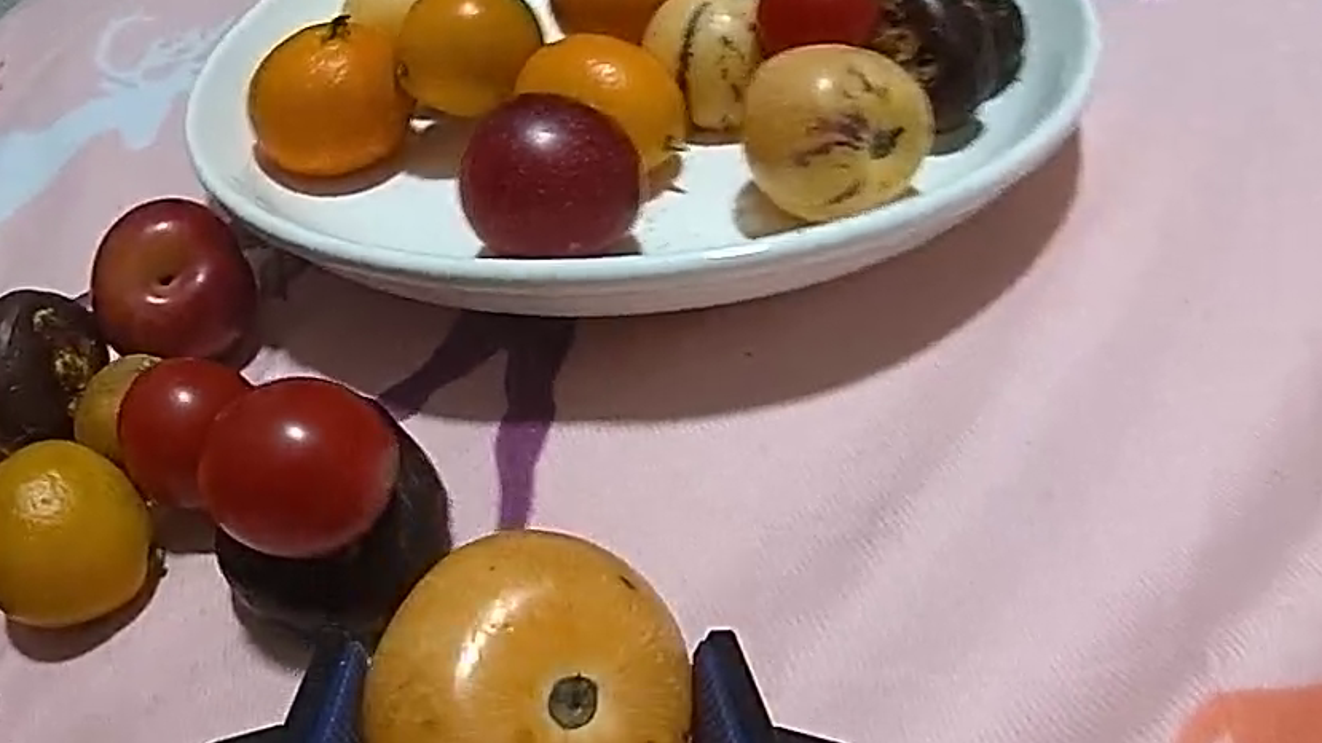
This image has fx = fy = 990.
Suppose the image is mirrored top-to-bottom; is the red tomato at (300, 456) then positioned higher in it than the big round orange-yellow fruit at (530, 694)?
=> no
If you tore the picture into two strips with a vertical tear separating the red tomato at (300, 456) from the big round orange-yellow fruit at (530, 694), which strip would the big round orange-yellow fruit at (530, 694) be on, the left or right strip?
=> right
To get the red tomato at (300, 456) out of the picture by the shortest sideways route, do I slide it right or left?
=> left
